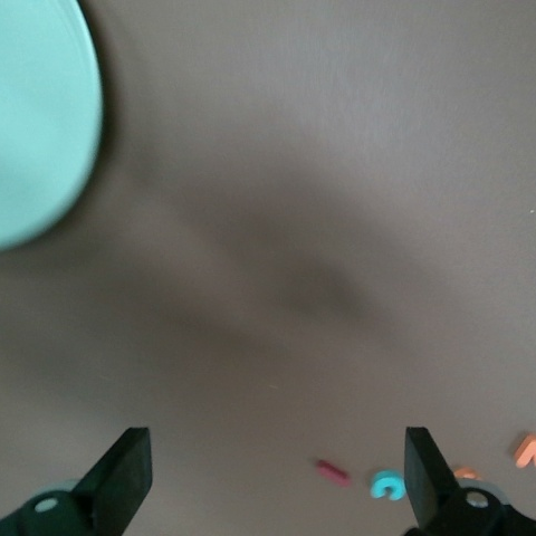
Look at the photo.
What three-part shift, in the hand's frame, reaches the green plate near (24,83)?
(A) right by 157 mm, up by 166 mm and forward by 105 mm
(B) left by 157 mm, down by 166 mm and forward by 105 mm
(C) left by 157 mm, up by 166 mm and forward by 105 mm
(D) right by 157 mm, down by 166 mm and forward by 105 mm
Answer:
(C)
